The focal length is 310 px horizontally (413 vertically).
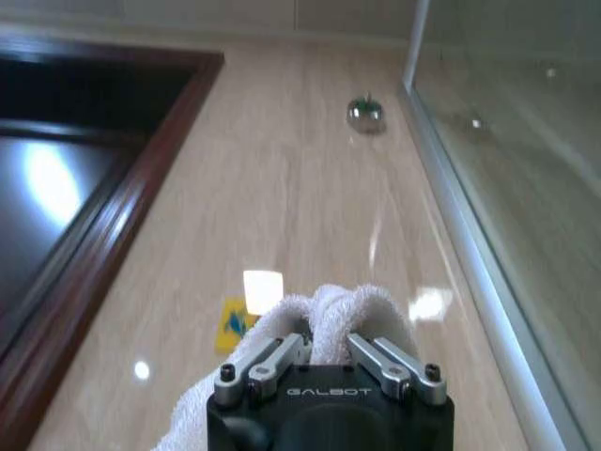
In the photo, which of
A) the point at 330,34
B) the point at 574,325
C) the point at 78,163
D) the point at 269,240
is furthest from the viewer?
the point at 330,34

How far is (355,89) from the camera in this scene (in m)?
0.855

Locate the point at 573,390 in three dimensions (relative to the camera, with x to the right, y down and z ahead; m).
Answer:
(0.282, 0.125, 0.313)

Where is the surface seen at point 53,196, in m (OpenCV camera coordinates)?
(-0.564, -0.057, 0.686)

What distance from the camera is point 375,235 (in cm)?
50.4

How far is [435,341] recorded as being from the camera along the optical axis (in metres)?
0.398

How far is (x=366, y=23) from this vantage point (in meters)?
1.049

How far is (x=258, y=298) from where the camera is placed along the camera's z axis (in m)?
0.420

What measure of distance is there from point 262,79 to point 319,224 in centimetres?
49.2

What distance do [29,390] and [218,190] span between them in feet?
1.070

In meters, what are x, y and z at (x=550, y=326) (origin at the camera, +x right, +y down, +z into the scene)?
(0.293, 0.085, 0.355)

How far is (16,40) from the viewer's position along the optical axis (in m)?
0.890

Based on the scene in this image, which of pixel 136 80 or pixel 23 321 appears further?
pixel 136 80

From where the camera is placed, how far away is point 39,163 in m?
0.760

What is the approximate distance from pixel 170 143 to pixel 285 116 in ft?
0.881

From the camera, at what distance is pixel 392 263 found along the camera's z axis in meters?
0.472

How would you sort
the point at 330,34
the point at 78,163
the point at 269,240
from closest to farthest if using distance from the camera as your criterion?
the point at 269,240 < the point at 78,163 < the point at 330,34

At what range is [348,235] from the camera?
0.502 metres

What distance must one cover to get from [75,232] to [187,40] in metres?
0.640

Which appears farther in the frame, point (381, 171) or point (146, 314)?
point (381, 171)

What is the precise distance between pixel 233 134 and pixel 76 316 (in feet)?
1.329

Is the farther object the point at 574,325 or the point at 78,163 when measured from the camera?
the point at 78,163

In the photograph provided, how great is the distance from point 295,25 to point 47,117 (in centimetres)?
81.6
